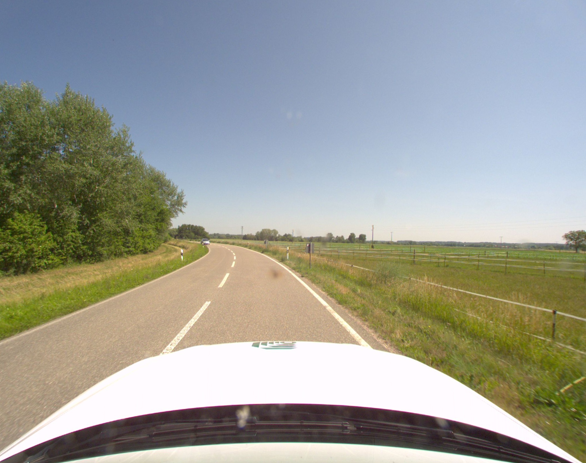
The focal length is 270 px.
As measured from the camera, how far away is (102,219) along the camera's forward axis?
21302mm

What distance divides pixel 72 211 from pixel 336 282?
60.0 feet

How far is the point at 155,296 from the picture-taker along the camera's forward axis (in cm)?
728

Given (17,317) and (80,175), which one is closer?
(17,317)

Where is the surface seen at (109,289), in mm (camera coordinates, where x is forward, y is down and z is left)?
(8084, 1798, 5794)

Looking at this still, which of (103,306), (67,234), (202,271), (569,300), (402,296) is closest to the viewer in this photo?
(103,306)

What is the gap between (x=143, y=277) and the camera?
10526 mm

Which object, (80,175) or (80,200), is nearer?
(80,175)

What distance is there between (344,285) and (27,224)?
18556 millimetres

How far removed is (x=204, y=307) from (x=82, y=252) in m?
21.1

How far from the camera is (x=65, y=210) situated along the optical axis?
17472 millimetres

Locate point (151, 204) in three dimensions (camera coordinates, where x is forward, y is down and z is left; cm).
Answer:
(4032, -404, 2189)

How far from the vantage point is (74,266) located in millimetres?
19851

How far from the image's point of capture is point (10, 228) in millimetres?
14282

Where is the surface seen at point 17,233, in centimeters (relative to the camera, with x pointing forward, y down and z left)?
(1433, 12, 1581)

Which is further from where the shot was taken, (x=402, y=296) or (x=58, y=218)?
(x=58, y=218)

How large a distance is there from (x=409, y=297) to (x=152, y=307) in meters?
6.36

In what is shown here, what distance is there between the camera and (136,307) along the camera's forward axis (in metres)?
6.12

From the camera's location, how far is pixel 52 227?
1792 cm

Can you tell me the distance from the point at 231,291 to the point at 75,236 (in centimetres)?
1824

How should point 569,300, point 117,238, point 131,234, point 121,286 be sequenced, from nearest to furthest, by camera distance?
point 121,286
point 569,300
point 117,238
point 131,234

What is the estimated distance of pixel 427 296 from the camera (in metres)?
6.73

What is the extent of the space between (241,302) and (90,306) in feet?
12.2
